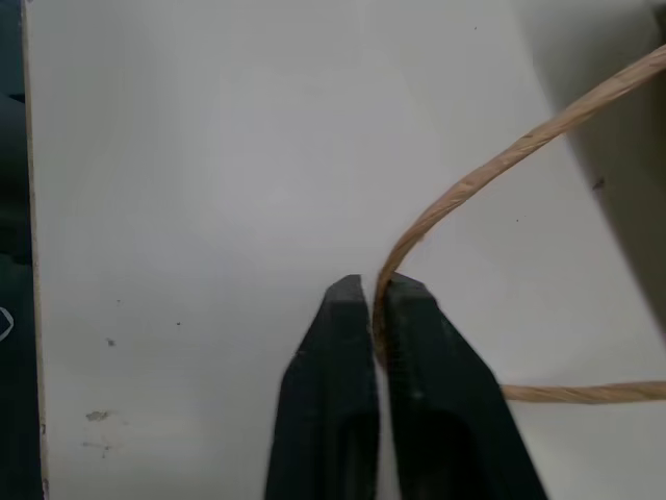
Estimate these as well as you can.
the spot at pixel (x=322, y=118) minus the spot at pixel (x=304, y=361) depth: 4.5 centimetres
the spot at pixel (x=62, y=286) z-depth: 9.5 centimetres
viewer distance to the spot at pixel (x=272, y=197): 10.6 centimetres
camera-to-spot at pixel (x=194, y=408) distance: 9.2 centimetres
